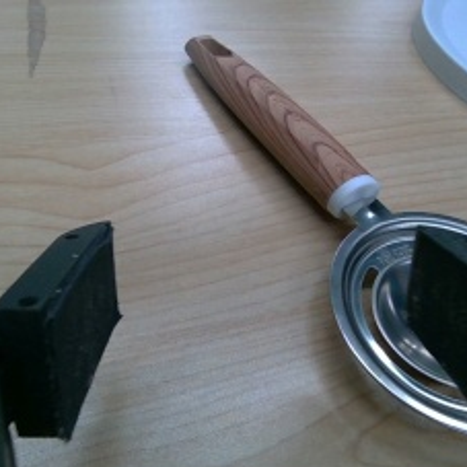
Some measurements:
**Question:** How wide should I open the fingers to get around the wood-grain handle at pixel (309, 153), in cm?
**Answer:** About 1.8 cm, judging by the image.

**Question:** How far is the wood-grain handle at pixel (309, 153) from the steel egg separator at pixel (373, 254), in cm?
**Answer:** I'd say 4.2 cm.

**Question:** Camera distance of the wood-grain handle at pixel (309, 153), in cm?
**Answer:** About 15.7 cm.

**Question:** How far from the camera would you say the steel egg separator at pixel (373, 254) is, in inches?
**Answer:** About 5.6 in from the camera.

